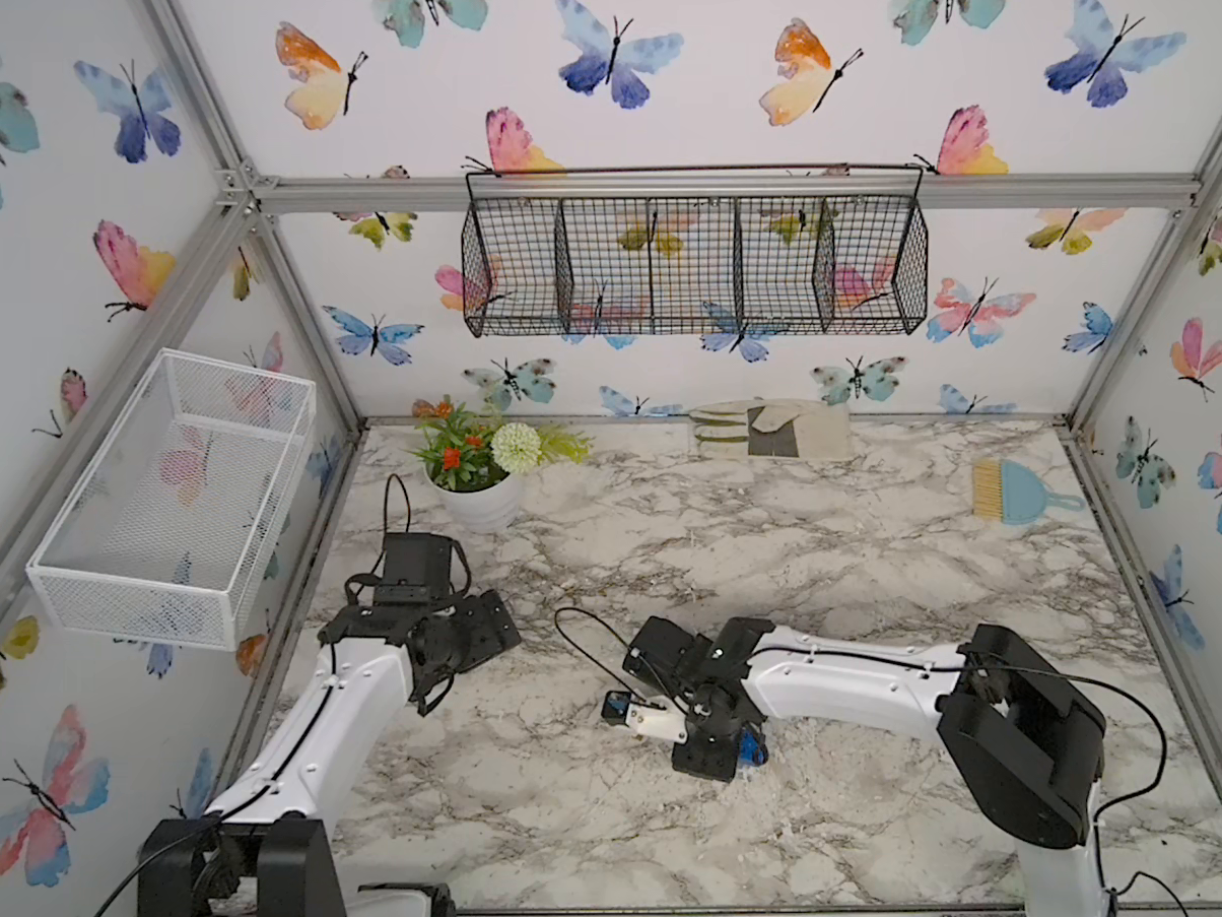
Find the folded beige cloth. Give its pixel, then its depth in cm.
(787, 429), 122.3 cm
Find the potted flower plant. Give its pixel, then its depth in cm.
(474, 464), 98.6 cm
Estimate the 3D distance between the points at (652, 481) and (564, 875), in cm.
55.3
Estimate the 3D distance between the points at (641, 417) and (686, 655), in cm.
62.4
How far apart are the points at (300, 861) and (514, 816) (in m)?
0.469
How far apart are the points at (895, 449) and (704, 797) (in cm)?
61.8
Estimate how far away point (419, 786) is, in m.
0.871
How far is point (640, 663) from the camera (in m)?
0.729
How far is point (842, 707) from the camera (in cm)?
57.3
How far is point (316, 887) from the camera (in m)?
0.419
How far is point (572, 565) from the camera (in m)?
1.065
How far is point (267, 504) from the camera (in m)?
0.681
